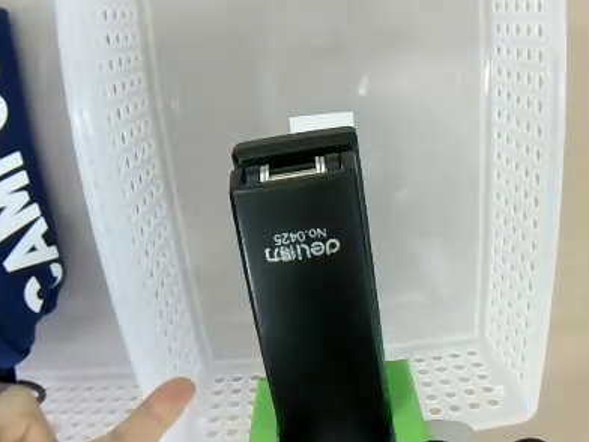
### From where the camera stands, is the empty white basket seen at (526, 105) or the surface at (182, 143) closer?
empty white basket seen at (526, 105)

### Order the surface at (254, 148) and the surface at (544, 30) by distance to the camera: which is closest?
surface at (254, 148)

### What's the depth of the surface at (99, 364) in this frame in inches? Digits only.
14.0

### Please tell me the depth of the surface at (439, 39) as seen from the camera. Use inches. Digits only.
11.1

### Measure the straight-line distance from the surface at (502, 286) to the empty white basket seen at (526, 105). Use inches. Digits only.
4.4

### Distance from the surface at (439, 39) to the surface at (74, 329) in inches? Digits only.
11.5

### Distance of the surface at (502, 286) from the lens in inches? Digits only.
12.0

